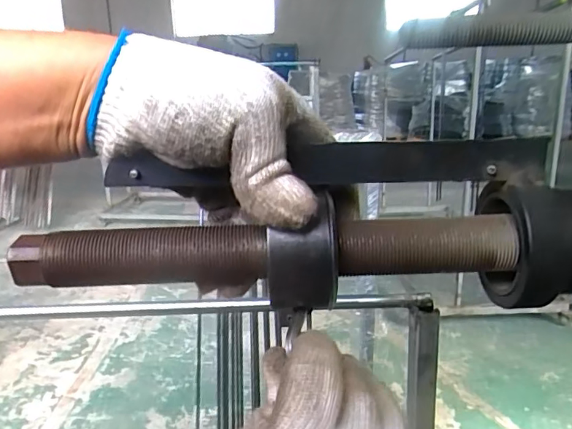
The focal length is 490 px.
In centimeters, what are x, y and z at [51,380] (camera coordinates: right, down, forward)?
(-109.2, 77.6, 229.4)

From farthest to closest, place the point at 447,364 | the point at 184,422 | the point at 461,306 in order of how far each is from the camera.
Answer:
the point at 461,306
the point at 447,364
the point at 184,422

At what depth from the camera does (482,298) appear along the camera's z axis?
2750 mm

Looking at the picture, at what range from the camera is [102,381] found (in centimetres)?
227.6

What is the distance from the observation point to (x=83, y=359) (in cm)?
246.8

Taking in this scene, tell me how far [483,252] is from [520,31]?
7.32 inches

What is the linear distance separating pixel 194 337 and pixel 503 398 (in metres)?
1.499

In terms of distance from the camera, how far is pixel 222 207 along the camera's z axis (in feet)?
1.026

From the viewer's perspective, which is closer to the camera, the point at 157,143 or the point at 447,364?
the point at 157,143

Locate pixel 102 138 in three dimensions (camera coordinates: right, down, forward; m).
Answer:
(-0.098, -0.040, 0.263)

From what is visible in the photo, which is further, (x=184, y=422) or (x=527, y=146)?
(x=184, y=422)

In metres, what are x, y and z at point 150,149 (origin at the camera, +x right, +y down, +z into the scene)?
(-0.070, -0.034, 0.254)

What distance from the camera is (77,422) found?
6.607 ft

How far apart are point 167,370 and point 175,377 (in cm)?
7.6

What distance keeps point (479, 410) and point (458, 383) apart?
0.184m

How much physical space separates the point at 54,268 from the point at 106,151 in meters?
0.069

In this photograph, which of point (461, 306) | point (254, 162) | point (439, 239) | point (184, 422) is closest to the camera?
point (254, 162)

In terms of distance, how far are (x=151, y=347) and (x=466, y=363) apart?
1.552 metres

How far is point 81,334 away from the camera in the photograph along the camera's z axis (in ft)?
8.809

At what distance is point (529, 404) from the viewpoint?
2.037 m

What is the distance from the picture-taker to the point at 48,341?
2620mm

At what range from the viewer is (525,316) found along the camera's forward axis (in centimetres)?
264.0

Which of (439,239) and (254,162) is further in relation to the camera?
(439,239)
